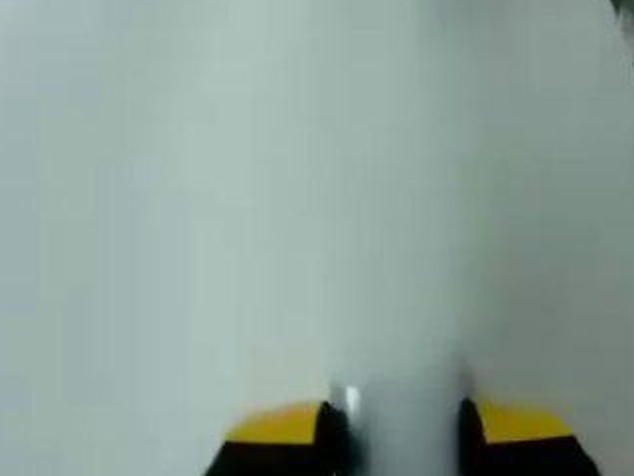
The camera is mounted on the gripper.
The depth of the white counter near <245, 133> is 16.2 cm.
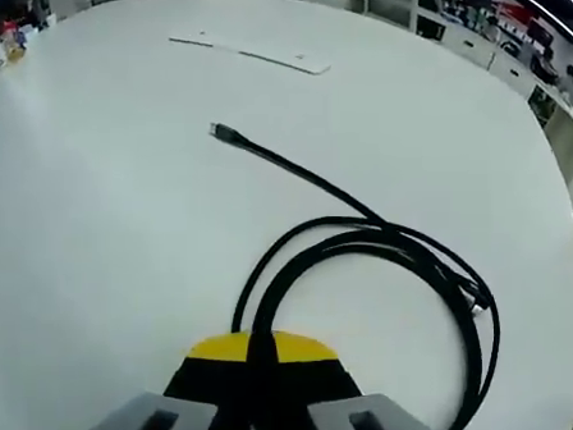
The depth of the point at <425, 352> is 12.7 cm.
